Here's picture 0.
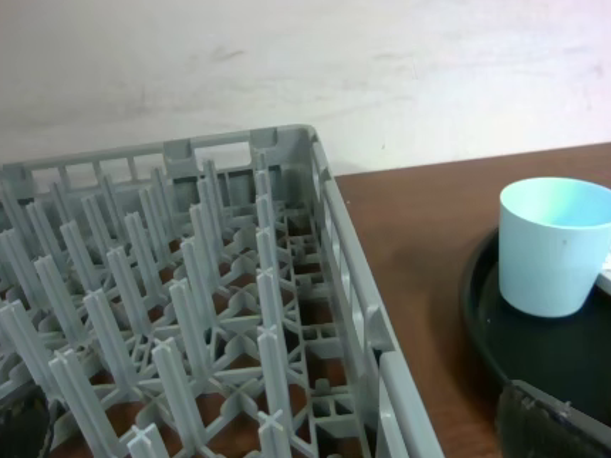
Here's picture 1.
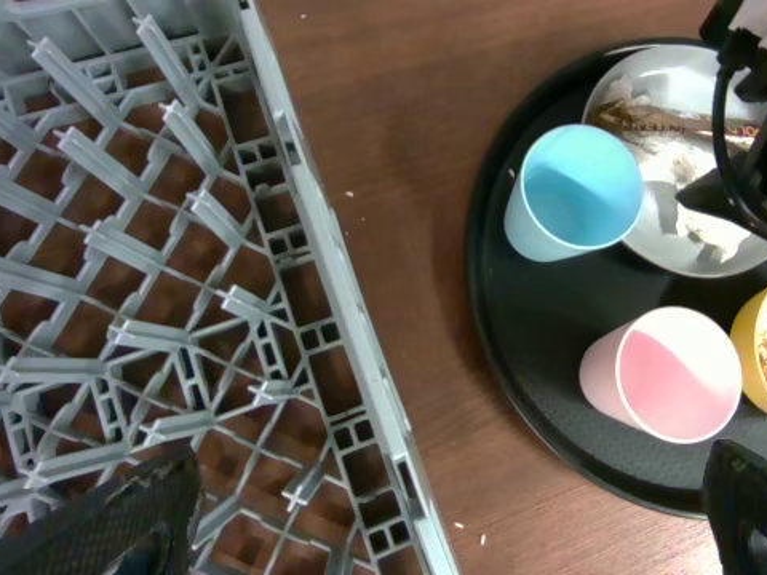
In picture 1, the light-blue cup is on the right.
